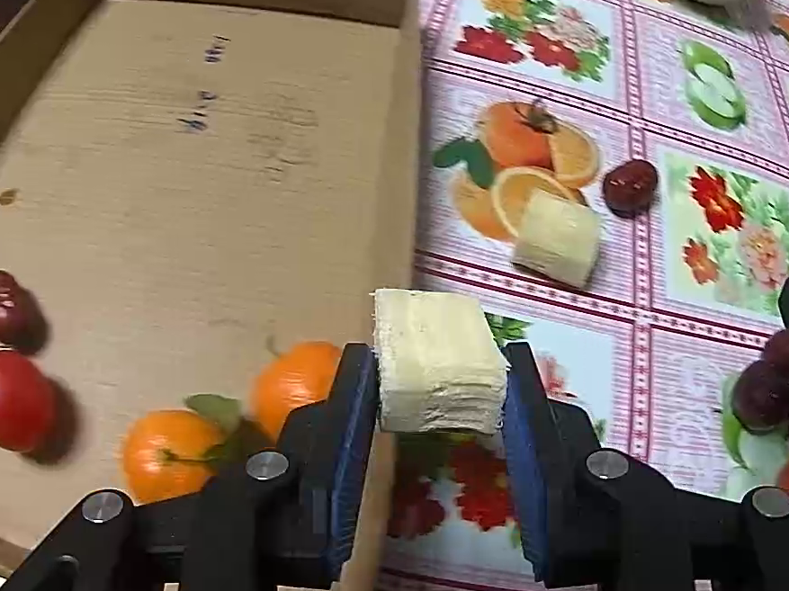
### To make space for a caption beside the dark red date, away from the pale cut chunk, should the image be padded on the right or left edge?
Left

### Looking from the camera, where would a wedge on the dark red date stop it from drifting sideways into the pale cut chunk, right or left?
Right

